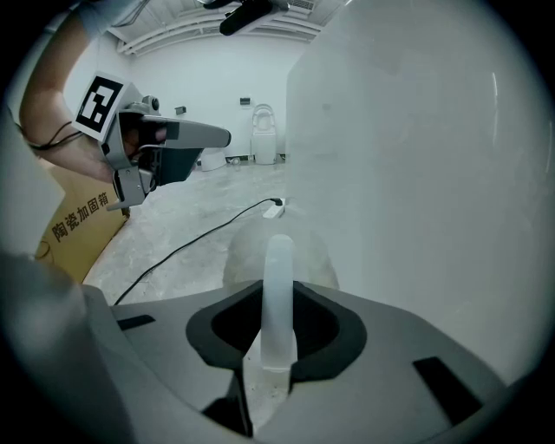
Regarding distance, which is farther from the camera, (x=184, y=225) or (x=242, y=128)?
(x=242, y=128)

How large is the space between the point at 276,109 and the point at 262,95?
360 mm

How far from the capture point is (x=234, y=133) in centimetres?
210.3

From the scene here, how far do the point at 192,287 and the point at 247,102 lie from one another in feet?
8.909

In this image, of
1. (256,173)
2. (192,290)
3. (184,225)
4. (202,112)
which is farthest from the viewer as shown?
(202,112)

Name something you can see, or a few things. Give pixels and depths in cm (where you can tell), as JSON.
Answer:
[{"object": "black cable", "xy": [192, 242]}, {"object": "toilet", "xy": [264, 131]}, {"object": "power strip", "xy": [278, 204], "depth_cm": 60.8}, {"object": "translucent white handle", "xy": [278, 303]}]

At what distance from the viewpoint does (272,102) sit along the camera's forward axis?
6.354 feet

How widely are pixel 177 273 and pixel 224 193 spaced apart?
64.0 cm

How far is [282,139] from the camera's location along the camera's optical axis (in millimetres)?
2328

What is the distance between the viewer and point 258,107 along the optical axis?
71.43 inches

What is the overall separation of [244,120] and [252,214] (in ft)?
7.531

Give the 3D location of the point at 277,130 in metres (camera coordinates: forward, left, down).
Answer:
(2.229, 0.008, -1.660)

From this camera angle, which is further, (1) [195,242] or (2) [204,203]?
(2) [204,203]

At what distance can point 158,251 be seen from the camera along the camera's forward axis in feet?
1.238

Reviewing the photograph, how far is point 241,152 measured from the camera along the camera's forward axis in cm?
230.5

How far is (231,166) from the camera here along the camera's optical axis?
5.978ft

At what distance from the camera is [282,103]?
77.68 inches

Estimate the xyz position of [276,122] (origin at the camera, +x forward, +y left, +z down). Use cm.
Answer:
(214.2, 4.0, -177.8)
